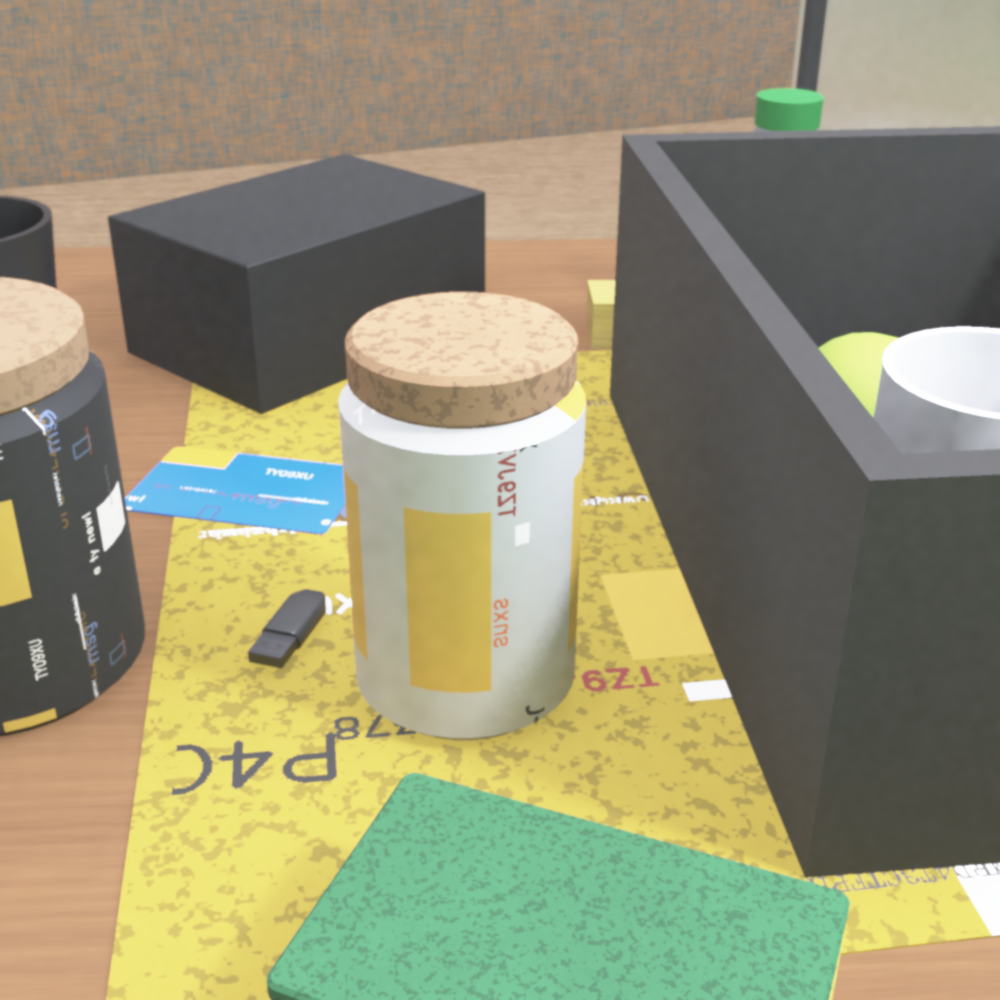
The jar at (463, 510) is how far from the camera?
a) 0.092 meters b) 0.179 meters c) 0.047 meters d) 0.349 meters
d) 0.349 meters
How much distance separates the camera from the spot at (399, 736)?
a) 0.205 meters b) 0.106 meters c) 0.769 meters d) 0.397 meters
d) 0.397 meters
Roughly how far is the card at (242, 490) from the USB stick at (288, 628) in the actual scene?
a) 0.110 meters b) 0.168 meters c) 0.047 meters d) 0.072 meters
a) 0.110 meters
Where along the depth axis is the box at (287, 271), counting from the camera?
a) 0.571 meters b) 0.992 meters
a) 0.571 meters
